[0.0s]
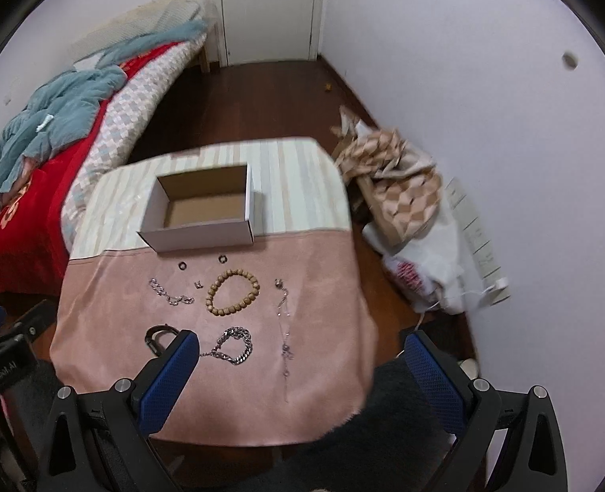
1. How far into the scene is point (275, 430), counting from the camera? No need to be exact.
about 10 inches
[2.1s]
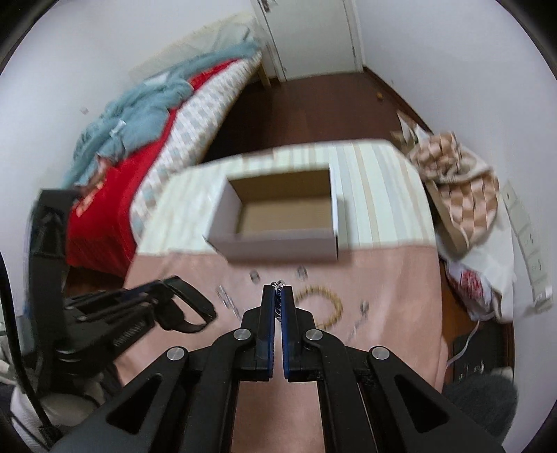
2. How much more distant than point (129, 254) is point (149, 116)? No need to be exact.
about 5 inches
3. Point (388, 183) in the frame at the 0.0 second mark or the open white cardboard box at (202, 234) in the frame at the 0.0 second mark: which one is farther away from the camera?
point (388, 183) in the frame at the 0.0 second mark
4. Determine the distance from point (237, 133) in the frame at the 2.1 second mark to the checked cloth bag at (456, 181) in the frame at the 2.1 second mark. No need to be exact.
about 55 inches
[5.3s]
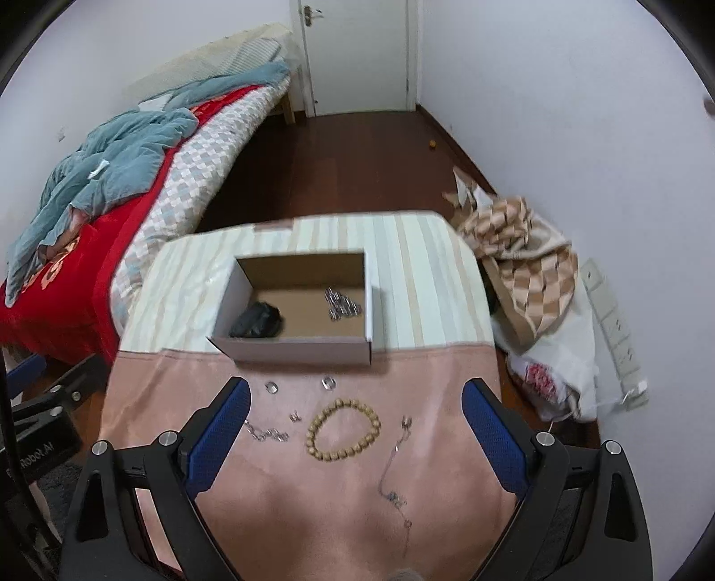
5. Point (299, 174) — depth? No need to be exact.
about 54 inches
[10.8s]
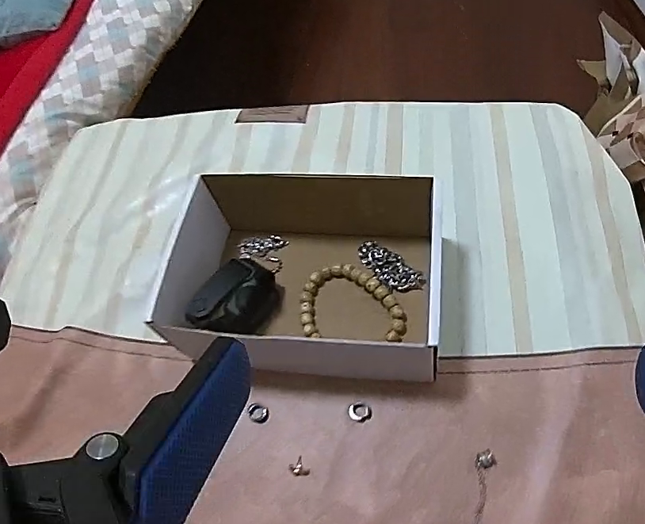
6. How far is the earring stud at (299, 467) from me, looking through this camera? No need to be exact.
about 12 inches
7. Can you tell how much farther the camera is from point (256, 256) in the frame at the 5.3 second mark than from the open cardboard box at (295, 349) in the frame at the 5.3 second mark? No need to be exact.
about 2 inches
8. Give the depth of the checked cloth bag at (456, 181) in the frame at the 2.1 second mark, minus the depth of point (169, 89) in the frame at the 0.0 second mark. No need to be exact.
-41 inches
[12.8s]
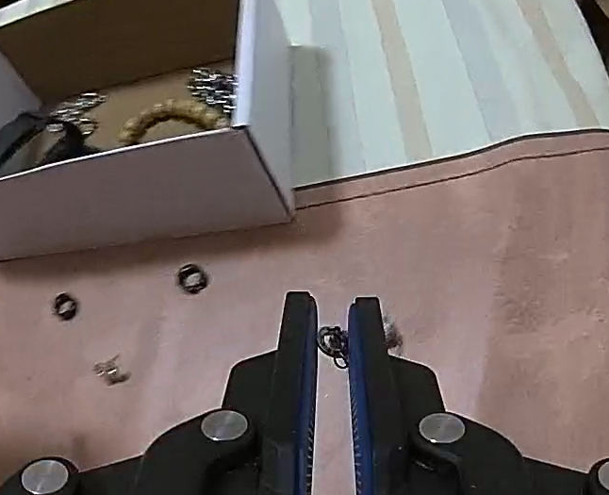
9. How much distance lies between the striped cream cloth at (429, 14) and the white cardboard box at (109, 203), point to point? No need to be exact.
about 8 inches
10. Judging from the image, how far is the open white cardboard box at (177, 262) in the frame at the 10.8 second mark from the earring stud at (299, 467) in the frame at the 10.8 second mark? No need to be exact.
about 6 inches
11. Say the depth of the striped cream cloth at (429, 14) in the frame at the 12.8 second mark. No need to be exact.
about 12 inches
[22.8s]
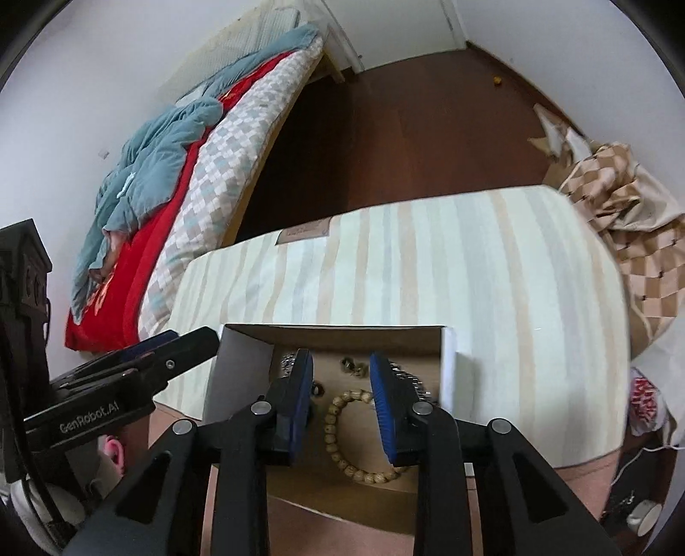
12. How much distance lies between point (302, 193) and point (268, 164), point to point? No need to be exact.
about 19 inches
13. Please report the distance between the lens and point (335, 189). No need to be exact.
about 40 inches
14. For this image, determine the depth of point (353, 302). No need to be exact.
about 9 inches
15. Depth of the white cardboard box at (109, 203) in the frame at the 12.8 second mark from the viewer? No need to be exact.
about 10 inches
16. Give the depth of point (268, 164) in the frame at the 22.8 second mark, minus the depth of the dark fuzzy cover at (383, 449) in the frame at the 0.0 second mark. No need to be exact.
46 inches
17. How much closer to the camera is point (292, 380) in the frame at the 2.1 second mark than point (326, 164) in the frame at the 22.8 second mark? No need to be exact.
41 inches
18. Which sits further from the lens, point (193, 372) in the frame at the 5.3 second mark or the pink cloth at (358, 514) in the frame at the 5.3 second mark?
point (193, 372) in the frame at the 5.3 second mark
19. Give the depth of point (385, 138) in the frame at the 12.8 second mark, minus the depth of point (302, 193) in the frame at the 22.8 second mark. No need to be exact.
-32 inches
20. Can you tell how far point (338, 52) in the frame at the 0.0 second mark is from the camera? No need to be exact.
about 57 inches
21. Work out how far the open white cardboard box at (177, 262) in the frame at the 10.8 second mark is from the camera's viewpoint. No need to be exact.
about 13 inches
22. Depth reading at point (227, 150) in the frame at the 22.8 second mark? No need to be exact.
about 22 inches
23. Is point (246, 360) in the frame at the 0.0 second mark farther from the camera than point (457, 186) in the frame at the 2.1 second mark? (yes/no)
no
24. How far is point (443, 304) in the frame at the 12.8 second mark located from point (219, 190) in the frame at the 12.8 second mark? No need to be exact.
about 4 inches
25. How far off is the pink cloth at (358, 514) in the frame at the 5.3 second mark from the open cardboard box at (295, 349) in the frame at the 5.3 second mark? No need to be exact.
about 8 inches
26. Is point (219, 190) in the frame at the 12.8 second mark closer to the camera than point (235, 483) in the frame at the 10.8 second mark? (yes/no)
yes
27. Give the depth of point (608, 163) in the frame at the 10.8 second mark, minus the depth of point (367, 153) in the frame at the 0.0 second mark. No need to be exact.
-15 inches
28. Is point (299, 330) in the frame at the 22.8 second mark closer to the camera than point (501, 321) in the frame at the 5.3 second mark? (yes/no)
yes
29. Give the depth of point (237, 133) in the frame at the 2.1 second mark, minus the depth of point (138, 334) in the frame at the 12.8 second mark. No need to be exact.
46 inches
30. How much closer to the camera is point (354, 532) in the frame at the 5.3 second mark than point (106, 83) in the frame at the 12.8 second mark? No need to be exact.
5 inches
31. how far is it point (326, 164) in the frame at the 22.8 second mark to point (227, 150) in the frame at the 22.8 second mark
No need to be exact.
about 25 inches
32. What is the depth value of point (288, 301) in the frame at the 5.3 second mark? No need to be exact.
about 15 inches
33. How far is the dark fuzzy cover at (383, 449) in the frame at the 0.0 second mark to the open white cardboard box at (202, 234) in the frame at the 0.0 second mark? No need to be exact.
about 15 inches
